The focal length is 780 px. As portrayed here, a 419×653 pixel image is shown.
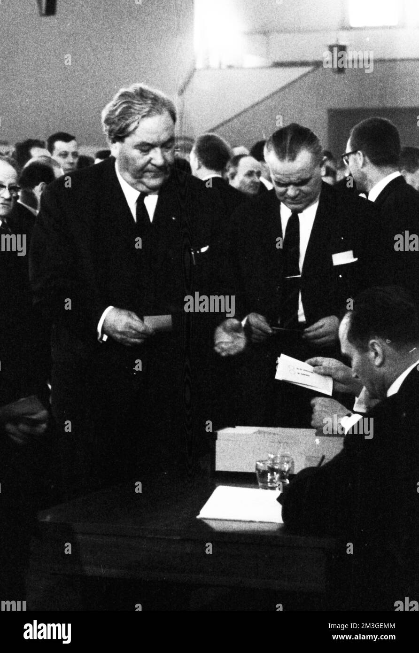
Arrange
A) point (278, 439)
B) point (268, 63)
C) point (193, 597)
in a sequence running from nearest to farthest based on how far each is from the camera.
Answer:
1. point (278, 439)
2. point (193, 597)
3. point (268, 63)

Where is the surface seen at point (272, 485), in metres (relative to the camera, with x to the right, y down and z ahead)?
(0.15, 0.38, 1.87)

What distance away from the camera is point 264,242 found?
108 inches

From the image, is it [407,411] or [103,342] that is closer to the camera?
[407,411]

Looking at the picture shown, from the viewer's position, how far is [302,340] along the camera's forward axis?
2.62m

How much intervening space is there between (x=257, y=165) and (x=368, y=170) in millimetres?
1327

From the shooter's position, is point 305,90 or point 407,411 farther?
point 305,90

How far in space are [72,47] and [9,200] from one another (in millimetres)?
700

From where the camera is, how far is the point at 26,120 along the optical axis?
3.35 m

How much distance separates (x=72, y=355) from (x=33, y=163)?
5.43 feet

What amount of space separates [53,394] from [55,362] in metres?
0.11

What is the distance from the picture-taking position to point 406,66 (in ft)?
19.8

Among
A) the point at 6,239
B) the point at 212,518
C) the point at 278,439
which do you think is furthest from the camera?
the point at 6,239

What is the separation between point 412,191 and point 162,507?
173 centimetres

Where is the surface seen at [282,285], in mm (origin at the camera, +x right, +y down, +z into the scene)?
(254, -141, 2699)

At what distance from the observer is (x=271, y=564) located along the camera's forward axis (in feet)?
4.78

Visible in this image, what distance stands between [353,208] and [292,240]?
242 millimetres

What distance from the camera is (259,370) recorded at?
2.70 metres

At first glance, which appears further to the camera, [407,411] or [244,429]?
[244,429]

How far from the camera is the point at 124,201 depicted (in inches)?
100

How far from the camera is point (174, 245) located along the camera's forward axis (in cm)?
257

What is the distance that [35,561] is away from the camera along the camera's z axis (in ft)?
5.15

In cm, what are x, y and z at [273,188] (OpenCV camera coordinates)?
(23, -49, 275)
